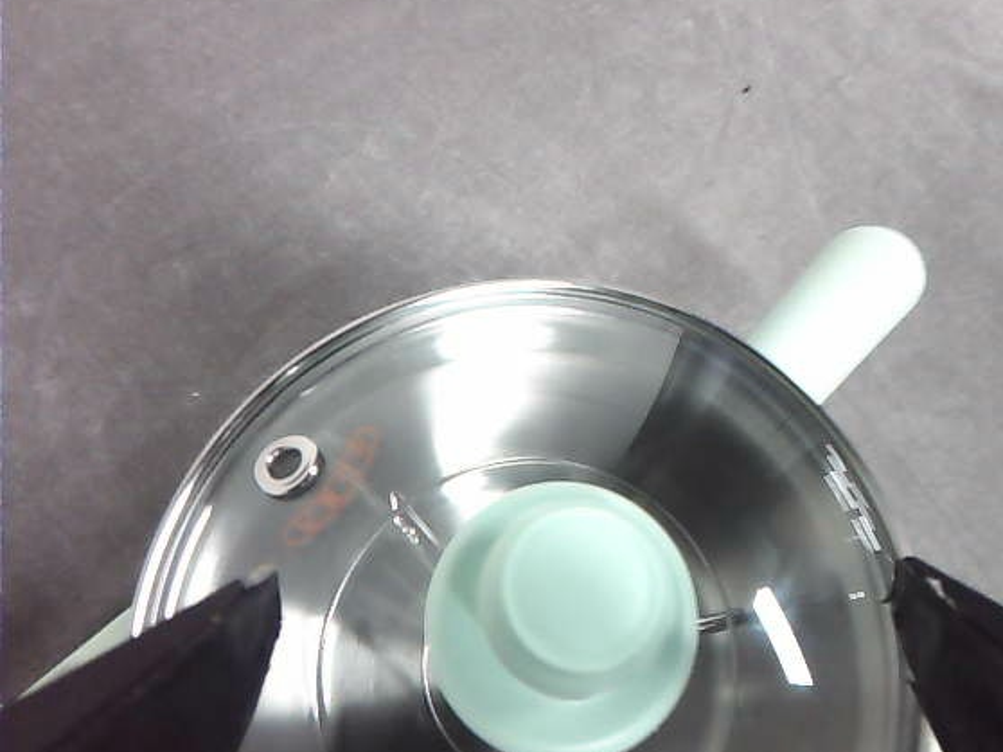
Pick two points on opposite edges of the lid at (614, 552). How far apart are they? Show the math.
Actual span ≈ 15.3 cm
Edges: (150, 552), (888, 552)
Apparent span = 888 − 150 = 738 px
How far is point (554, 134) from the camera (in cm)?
39.6
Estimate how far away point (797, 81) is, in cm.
43.3
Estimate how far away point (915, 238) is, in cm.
40.2
